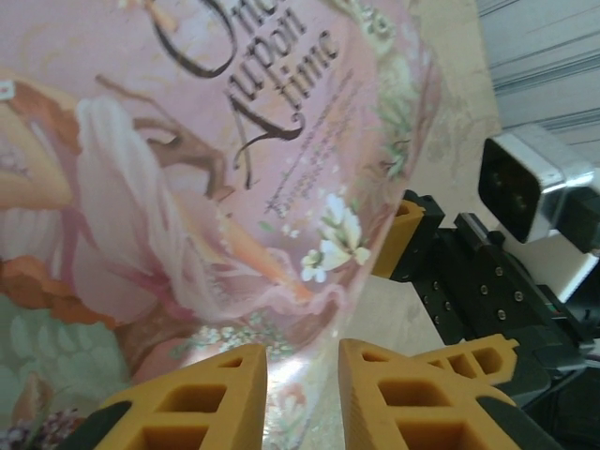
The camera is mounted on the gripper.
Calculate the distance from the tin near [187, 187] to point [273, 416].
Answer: 7.7 cm
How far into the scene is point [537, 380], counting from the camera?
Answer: 13.8 cm
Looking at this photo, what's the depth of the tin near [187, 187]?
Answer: 10.1 cm
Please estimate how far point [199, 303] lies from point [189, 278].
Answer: 0.8 cm
